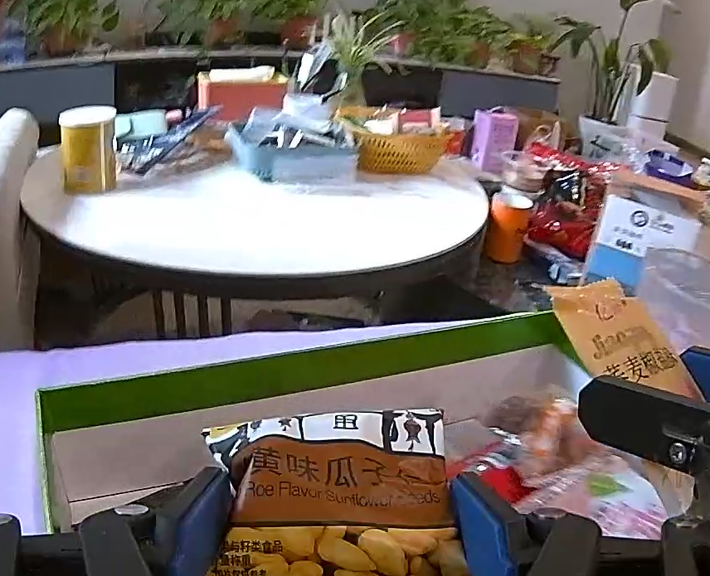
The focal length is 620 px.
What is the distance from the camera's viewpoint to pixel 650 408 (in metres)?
0.138

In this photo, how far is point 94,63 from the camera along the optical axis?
196.2 centimetres

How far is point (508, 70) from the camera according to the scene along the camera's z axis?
2677 millimetres

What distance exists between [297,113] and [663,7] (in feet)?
9.801

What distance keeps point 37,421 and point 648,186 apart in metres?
0.782

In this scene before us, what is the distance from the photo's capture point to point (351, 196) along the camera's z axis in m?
0.909

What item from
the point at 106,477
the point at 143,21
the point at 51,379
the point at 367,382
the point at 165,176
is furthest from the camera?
the point at 143,21

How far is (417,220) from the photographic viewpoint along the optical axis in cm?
86.6

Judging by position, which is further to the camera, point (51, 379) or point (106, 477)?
point (51, 379)

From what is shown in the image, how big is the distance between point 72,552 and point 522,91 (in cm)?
289.2

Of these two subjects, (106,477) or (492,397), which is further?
(492,397)

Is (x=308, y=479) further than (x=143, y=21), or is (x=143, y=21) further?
(x=143, y=21)

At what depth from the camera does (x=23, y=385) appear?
315 millimetres

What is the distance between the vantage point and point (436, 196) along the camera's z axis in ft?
3.177

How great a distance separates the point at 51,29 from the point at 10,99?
289 mm

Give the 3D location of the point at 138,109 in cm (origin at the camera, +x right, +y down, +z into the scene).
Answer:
(-77.9, -66.0, 210.5)

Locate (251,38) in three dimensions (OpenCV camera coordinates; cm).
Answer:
(-38.8, -96.8, 224.3)

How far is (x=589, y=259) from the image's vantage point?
2.710 ft

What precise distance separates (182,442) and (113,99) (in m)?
2.097

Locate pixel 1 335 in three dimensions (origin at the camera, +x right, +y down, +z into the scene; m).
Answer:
(-0.432, 0.051, 0.673)

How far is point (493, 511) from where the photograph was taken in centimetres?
10.9

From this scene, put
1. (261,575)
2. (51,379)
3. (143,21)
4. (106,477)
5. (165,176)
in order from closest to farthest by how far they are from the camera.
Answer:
(261,575), (106,477), (51,379), (165,176), (143,21)

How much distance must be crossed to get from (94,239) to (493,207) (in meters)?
0.596
